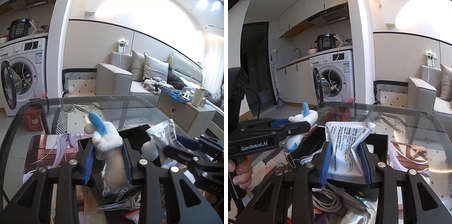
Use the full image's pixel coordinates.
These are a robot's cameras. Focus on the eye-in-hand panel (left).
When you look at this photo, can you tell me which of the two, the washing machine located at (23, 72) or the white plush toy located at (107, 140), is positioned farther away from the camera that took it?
The washing machine

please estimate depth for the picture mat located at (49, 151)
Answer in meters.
About 0.219 meters

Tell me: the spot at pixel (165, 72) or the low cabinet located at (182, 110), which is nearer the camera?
The low cabinet located at (182, 110)

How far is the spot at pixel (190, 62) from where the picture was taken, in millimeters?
About 2023 millimeters

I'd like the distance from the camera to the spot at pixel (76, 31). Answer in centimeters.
About 112.7 centimeters

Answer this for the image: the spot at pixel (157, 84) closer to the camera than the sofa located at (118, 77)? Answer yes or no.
No

